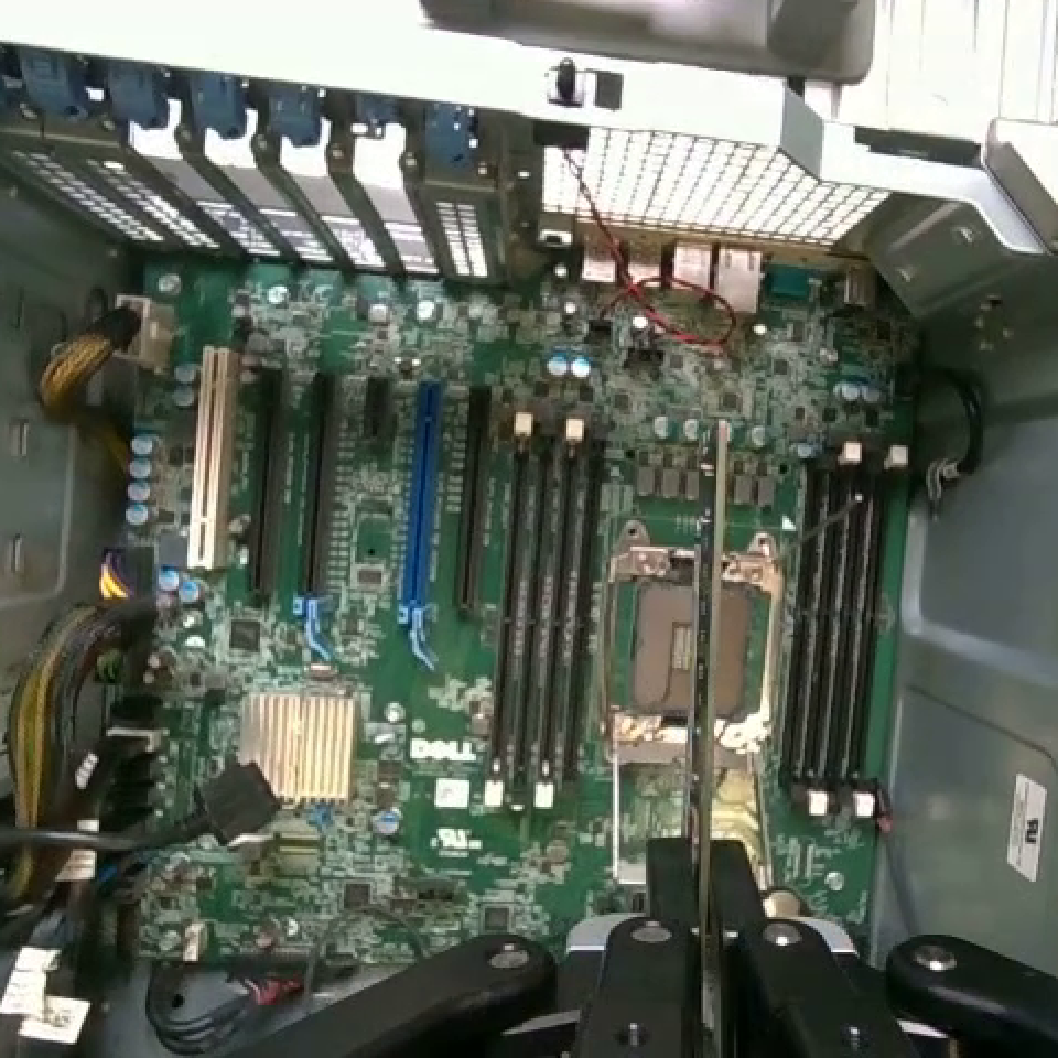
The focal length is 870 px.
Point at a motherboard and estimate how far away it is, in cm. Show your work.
Location: (419, 497)
Opposite edges: (181, 612), (895, 618)
Size in the image = √((895 - 181)² + (618 - 612)²) = 714 px
Physical size ≈ 29.9 cm
Distance = focal length · physical size / size in the image = 870 · 29.9 / 714 = 36.4 cm
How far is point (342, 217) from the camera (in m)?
0.286
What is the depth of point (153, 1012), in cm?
34.7
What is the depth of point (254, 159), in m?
0.243
